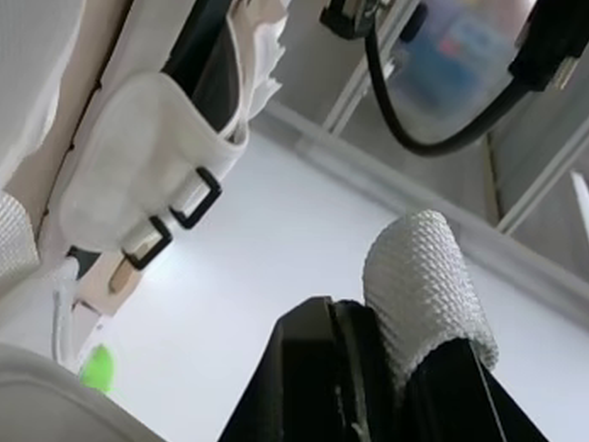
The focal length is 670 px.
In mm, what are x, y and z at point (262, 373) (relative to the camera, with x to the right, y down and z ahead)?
(-4, 17, 72)

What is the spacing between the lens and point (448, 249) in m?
0.084

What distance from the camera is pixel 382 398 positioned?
6.9cm

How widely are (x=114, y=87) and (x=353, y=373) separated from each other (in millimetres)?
266

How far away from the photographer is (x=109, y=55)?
31.2cm

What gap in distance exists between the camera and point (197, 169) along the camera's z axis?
1.046 ft

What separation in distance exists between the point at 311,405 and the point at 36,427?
1.57 inches

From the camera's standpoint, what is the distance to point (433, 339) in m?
0.071

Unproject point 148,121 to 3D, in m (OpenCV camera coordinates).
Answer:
(-0.068, -0.046, 0.313)

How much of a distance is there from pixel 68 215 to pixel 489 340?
306mm

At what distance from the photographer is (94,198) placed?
34.1 centimetres

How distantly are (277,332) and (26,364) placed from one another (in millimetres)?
37

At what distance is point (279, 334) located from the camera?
76mm

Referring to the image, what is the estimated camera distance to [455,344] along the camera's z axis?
2.81 inches

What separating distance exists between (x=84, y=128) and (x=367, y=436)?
0.944ft

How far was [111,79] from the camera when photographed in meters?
0.308

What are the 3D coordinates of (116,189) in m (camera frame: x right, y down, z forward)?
(-0.089, -0.015, 0.338)
